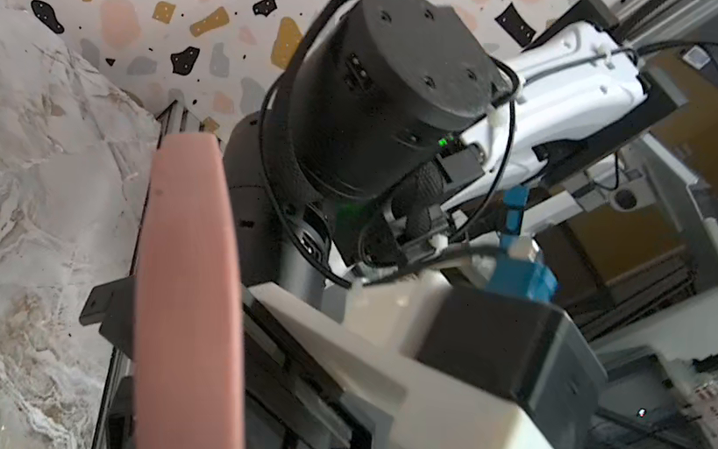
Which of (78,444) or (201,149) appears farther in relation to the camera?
(78,444)

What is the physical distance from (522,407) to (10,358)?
0.343 metres

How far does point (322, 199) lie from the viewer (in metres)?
0.242

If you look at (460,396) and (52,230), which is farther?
(52,230)

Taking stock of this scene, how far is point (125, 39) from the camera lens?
0.658m

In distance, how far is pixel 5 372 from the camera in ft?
1.164

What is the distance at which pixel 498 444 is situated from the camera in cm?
14.5

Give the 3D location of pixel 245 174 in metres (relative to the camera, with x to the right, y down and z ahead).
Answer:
(-0.048, -0.019, 0.245)

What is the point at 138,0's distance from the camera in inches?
24.96

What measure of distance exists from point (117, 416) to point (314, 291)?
84mm

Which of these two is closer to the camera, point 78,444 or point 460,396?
point 460,396

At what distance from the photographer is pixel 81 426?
15.45 inches

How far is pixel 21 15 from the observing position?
20.84 inches

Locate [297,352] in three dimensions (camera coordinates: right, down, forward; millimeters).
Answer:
(-22, 38, 201)

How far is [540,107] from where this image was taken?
15.44 inches

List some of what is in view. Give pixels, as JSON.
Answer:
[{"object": "phone case", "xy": [187, 309]}]

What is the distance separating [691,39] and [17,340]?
73.6cm

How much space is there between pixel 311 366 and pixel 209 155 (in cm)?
13.8
